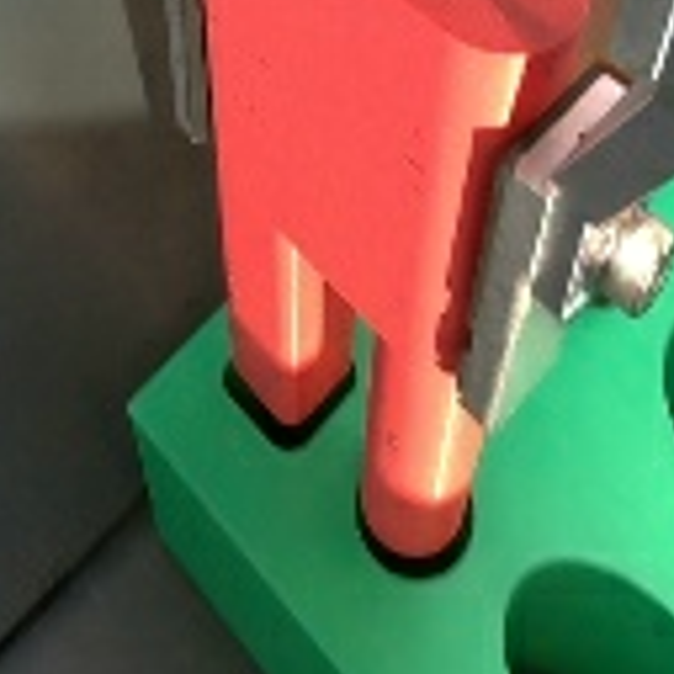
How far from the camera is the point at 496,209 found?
0.379 feet

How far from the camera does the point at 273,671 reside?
0.207m

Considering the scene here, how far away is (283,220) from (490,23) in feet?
0.189

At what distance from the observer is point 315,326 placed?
18.2 cm

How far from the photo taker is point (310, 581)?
17.8 cm

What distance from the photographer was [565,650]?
0.206 m

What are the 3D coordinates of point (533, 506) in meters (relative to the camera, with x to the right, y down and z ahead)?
(0.044, 0.029, 0.188)

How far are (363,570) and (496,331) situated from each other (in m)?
0.070

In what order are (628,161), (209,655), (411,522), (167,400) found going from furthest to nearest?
(209,655) > (167,400) > (411,522) > (628,161)

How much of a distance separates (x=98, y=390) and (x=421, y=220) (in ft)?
0.423

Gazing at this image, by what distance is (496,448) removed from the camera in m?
0.194

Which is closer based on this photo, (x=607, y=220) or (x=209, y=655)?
(x=607, y=220)

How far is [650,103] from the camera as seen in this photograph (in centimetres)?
9.7

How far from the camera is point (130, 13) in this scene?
229mm

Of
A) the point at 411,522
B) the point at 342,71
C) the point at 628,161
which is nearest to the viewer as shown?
the point at 628,161

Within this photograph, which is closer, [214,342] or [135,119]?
[214,342]

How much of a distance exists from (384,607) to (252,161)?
0.075 metres

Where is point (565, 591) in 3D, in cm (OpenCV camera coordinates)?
(5.2, 4.4, 19.0)

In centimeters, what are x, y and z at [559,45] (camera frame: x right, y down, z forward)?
(2.8, -2.8, 10.9)

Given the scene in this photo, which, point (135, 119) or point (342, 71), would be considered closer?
point (342, 71)

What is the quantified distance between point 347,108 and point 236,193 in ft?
0.138

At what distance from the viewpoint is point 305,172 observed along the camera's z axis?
0.474 ft

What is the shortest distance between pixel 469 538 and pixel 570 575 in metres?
0.023
